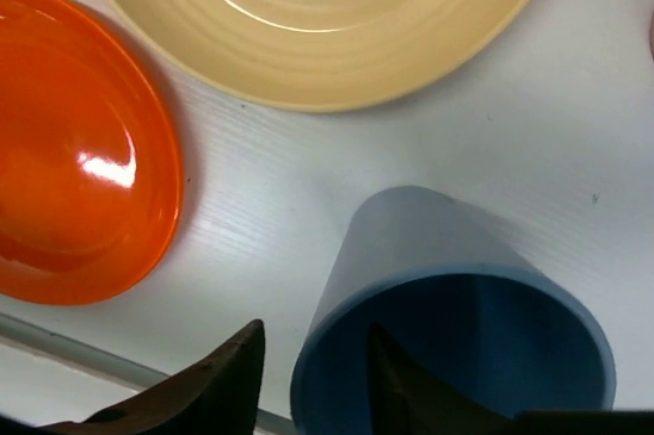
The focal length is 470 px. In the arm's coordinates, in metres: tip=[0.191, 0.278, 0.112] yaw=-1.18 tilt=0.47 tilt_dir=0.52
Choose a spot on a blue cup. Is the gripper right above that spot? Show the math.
Blue cup: pixel (501, 334)
Spot straight below the gripper: (314, 332)
Error right in the picture ≈ 0.070 m
Error up in the picture ≈ -0.019 m
Picture right, in the arm's axes = (cos(yaw), sin(yaw)) = (cos(-1.18), sin(-1.18)) = (0.381, -0.925)
Picture up, in the arm's axes = (-sin(yaw), cos(yaw)) = (0.925, 0.381)
Move = error right × picture right + error up × picture up = 0.070 × (0.381, -0.925) + (-0.019) × (0.925, 0.381) = (0.009, -0.072) m
Target = tip + move = (0.191, 0.278) + (0.009, -0.072) = (0.200, 0.206) m
Distance to move = √(0.009² + (-0.072)²) = 0.073 m
Lined up (within 0.02 m)? 0.073 ≥ 0.02, so no
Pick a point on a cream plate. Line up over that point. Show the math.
Cream plate: pixel (300, 49)
Spot straight below the gripper: (314, 332)
Error right in the picture ≈ -0.016 m
Error up in the picture ≈ 0.085 m
Picture right, in the arm's axes = (cos(yaw), sin(yaw)) = (cos(-1.18), sin(-1.18)) = (0.381, -0.925)
Picture up, in the arm's axes = (-sin(yaw), cos(yaw)) = (0.925, 0.381)
Move = error right × picture right + error up × picture up = -0.016 × (0.381, -0.925) + 0.085 × (0.925, 0.381) = (0.073, 0.047) m
Target = tip + move = (0.191, 0.278) + (0.073, 0.047) = (0.264, 0.325) m
Distance to move = √(0.073² + 0.047²) = 0.087 m
Lined up before the move (within 0.02 m)? 0.087 ≥ 0.02, so no
